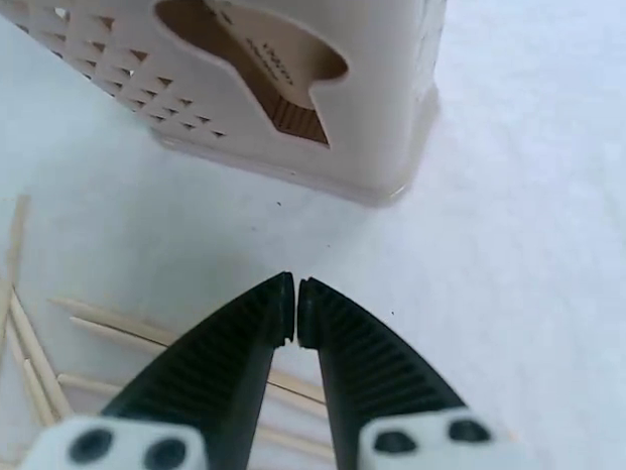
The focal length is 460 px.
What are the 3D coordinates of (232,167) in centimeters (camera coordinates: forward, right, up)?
(24.1, -4.3, 3.5)

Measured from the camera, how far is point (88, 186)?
0.259 m

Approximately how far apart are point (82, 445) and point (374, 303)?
153 mm

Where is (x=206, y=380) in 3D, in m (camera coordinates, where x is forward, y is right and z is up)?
(0.093, -0.022, -0.029)

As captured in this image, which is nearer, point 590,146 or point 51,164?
point 590,146

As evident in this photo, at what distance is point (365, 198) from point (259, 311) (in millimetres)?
117

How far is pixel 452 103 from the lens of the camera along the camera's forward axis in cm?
22.4

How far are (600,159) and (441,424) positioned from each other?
17.7 cm

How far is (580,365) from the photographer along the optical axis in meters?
0.191

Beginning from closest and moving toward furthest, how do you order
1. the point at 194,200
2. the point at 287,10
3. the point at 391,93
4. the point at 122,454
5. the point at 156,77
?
1. the point at 122,454
2. the point at 287,10
3. the point at 391,93
4. the point at 156,77
5. the point at 194,200

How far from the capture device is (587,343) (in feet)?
0.629

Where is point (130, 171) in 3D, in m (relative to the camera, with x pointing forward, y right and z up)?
(0.254, -0.102, 0.035)

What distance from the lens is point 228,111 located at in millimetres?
171

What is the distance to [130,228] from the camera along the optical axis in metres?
0.247

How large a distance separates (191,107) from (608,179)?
0.595 feet

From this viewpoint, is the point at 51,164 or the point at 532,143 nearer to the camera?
the point at 532,143

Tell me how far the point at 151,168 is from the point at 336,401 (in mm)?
197

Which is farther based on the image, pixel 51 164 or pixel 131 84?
pixel 51 164

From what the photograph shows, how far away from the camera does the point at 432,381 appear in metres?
0.092

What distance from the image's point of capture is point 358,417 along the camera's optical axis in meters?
0.085

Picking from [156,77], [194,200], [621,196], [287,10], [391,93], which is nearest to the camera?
[287,10]

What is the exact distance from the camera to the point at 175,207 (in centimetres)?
24.4
